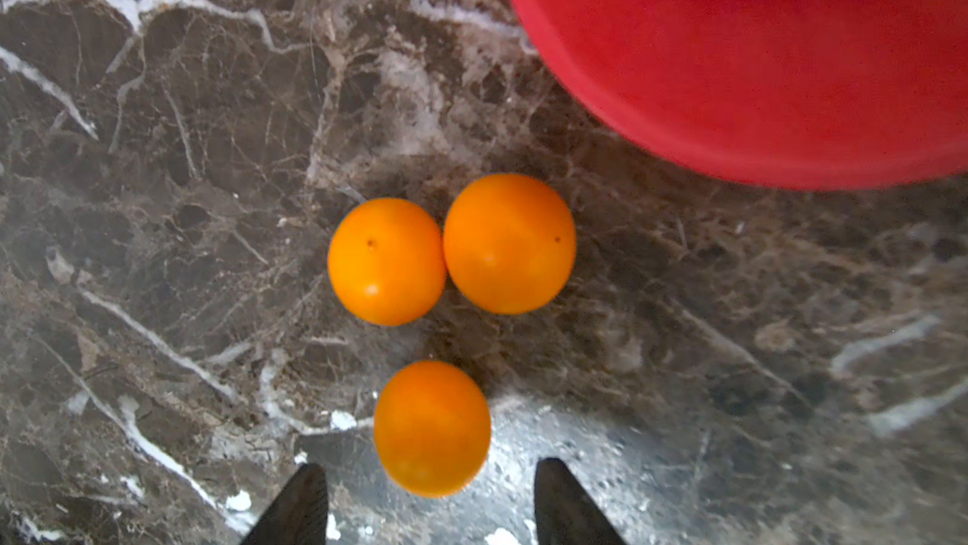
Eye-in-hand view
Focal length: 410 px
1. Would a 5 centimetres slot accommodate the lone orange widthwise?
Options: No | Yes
Yes
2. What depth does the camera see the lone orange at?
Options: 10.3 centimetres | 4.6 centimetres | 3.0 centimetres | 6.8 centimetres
10.3 centimetres
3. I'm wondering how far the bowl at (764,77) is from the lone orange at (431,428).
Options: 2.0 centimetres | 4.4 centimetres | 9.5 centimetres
9.5 centimetres
